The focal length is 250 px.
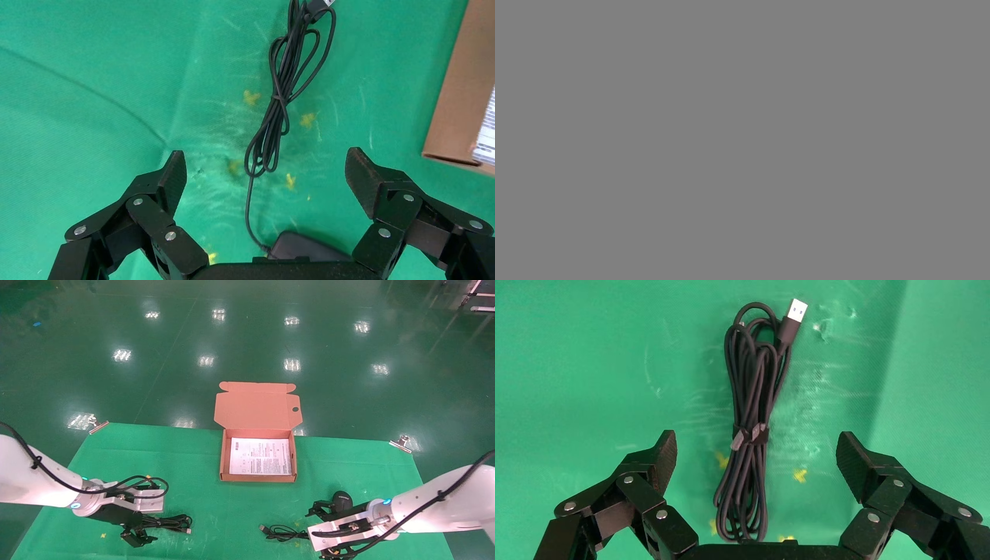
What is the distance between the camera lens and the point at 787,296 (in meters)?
0.18
